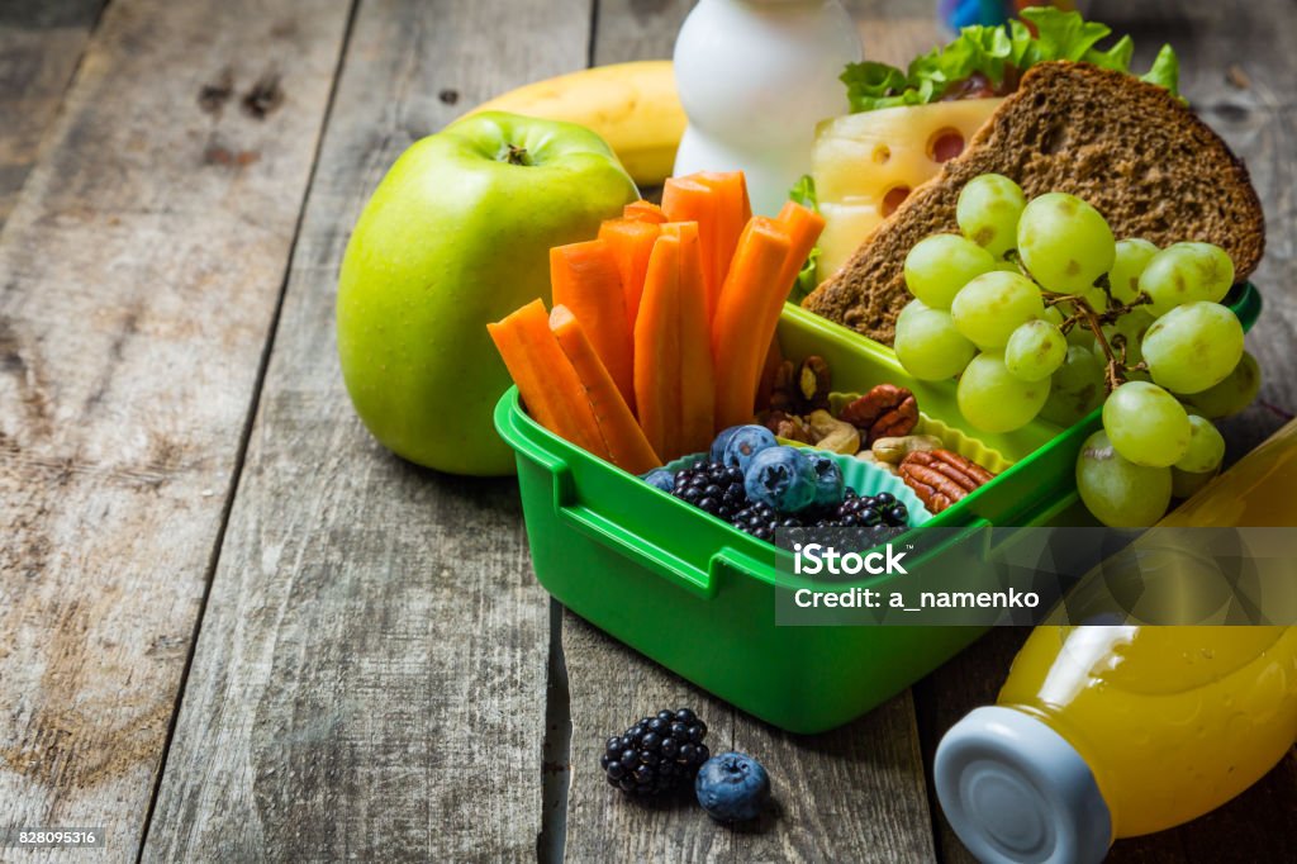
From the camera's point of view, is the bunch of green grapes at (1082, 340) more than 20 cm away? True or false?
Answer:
true
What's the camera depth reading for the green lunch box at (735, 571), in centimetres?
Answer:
approximately 43.9 cm
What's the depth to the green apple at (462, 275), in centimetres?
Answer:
approximately 50.6 cm
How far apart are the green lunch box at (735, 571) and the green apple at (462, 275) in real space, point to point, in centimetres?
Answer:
approximately 11.2 cm
